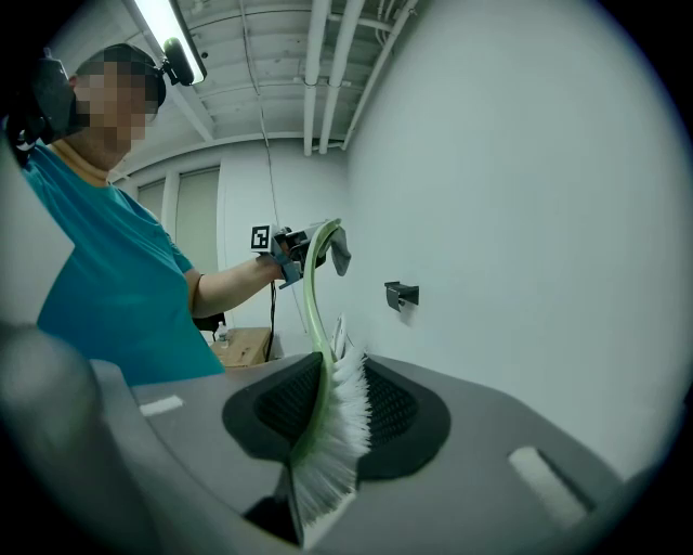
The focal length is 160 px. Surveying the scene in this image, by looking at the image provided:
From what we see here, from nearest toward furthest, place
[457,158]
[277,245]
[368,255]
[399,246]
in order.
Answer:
1. [277,245]
2. [457,158]
3. [399,246]
4. [368,255]

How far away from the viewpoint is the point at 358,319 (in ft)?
5.45

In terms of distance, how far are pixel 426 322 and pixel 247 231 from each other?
6.079ft

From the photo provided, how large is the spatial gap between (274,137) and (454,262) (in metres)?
2.18

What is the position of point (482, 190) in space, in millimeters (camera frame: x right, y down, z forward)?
(435, -258, 390)

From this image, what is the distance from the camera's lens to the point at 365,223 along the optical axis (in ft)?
4.48

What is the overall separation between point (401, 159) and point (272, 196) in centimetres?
143.6

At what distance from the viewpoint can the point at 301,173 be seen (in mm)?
1693

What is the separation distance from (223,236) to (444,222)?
6.645ft

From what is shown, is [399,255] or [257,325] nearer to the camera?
[399,255]

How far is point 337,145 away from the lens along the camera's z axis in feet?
5.43

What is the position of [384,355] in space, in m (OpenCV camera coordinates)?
(0.310, 0.613, 1.128)

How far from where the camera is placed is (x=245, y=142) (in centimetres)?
154.6

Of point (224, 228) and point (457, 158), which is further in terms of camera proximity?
point (224, 228)

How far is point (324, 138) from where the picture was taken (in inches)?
55.46

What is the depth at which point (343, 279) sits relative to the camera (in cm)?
184.2

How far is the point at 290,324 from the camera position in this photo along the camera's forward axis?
1797mm

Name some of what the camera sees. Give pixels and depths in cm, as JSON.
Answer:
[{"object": "cloth", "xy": [338, 253], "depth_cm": 38.4}]
